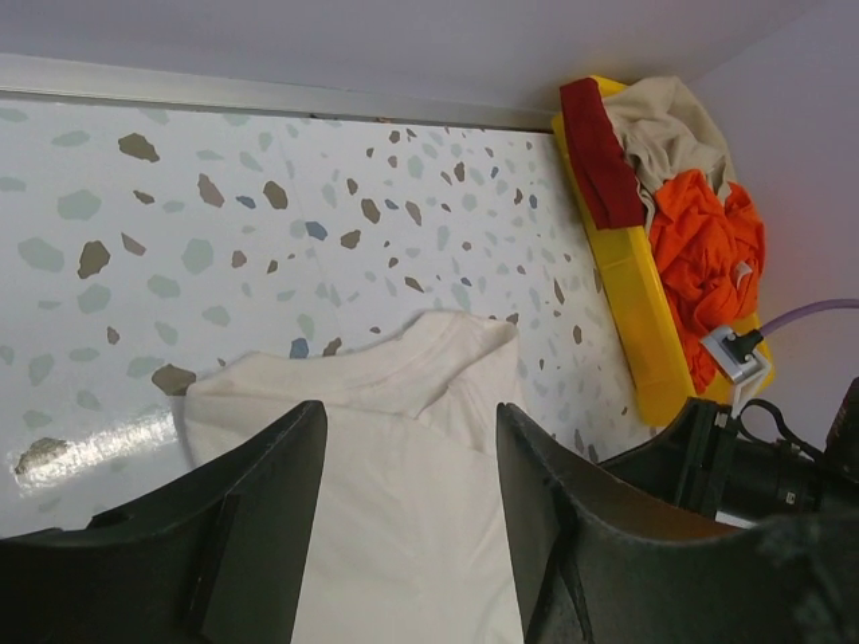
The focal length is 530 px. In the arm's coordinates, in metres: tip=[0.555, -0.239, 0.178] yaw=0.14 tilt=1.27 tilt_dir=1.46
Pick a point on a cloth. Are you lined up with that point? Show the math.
Cloth: pixel (410, 564)
Going straight down, the gripper lands at: (223, 457)
Error right in the picture ≈ 0.122 m
Error up in the picture ≈ -0.058 m
Picture right, in the arm's axes = (cos(yaw), sin(yaw)) = (cos(0.14), sin(0.14)) = (0.990, 0.140)
Picture up, in the arm's axes = (-sin(yaw), cos(yaw)) = (-0.140, 0.990)
Move = error right · picture right + error up · picture up = 0.122 · (0.990, 0.140) + (-0.058) · (-0.140, 0.990) = (0.129, -0.040) m
Goal = tip + move = (0.555, -0.239) + (0.129, -0.040) = (0.684, -0.279) m
Length of the move = √(0.129² + (-0.040)²) = 0.135 m
Lined up (within 0.02 m)? 0.135 ≥ 0.02, so no
